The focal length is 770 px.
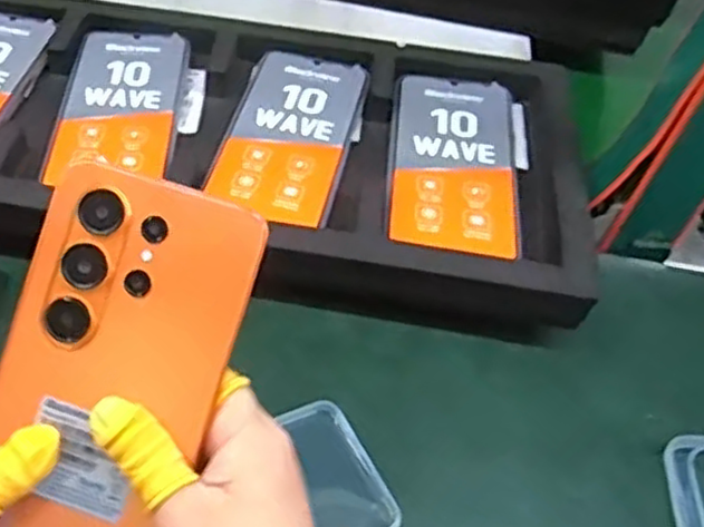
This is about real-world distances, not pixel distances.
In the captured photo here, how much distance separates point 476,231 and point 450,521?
0.170 m

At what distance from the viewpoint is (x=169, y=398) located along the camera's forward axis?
0.870 ft

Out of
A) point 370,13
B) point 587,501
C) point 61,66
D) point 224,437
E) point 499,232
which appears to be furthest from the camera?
point 370,13

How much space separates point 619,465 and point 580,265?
0.109 metres

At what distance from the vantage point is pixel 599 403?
0.458m

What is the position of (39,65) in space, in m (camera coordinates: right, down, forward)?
(-0.225, -0.143, 0.531)

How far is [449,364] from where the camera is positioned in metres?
0.462

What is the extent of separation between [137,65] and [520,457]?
360 mm

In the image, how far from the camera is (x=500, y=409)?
448 mm

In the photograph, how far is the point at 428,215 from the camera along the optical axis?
1.581 feet

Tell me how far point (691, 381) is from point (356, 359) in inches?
7.52

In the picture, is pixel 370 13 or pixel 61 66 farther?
pixel 370 13

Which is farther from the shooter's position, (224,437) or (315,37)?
(315,37)

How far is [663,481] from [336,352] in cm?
18.2

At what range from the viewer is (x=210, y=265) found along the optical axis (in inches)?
10.57

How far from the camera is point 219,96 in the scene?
0.547m

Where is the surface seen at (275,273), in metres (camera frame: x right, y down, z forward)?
(-0.047, 0.006, 0.456)

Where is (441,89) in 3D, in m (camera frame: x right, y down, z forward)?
(0.058, -0.122, 0.566)

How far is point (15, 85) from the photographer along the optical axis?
0.508m

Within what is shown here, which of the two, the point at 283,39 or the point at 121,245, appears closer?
the point at 121,245

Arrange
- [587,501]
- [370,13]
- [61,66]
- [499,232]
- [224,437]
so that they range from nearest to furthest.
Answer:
[224,437] < [587,501] < [499,232] < [61,66] < [370,13]

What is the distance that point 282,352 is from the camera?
45.4cm

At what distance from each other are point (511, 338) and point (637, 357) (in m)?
0.072
